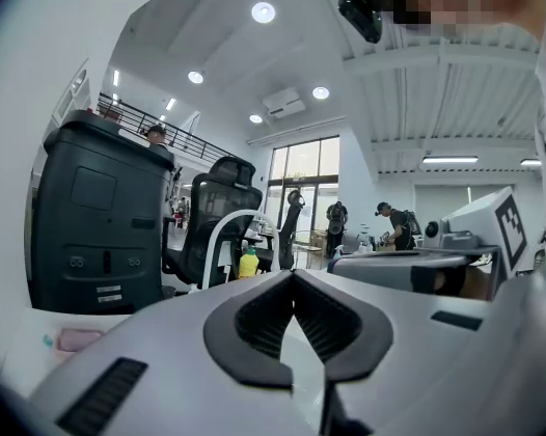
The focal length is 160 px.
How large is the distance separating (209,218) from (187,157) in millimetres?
5308

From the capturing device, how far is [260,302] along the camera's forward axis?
8.3 centimetres

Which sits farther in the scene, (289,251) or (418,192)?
(418,192)

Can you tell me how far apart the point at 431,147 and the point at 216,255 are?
141.53 inches

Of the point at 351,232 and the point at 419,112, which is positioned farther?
the point at 351,232

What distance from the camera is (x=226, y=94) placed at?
437.3 centimetres

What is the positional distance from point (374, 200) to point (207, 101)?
649.4cm

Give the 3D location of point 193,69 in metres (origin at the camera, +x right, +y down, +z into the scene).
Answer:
(-2.529, -4.272, 3.216)

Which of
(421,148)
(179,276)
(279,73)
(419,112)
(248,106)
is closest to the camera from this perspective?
(179,276)

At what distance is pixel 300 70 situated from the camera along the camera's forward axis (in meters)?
2.994

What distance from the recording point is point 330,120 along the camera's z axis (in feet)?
14.119

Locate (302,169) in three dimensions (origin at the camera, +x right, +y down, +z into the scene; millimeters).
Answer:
(1083, -1792, 5534)

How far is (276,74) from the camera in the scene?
3298 millimetres

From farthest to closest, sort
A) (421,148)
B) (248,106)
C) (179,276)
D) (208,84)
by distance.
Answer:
(248,106) > (208,84) > (421,148) > (179,276)

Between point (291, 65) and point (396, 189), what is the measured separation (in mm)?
4424

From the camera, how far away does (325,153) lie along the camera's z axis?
4.988 meters

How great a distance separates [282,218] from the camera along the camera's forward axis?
19.413ft

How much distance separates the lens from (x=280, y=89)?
12.687 feet

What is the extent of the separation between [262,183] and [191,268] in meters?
5.941

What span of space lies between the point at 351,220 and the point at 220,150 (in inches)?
210.47

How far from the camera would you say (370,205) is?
384.1cm

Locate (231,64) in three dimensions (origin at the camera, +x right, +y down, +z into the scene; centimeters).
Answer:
(-129.6, -419.6, 314.7)

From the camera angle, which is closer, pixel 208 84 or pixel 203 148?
pixel 208 84
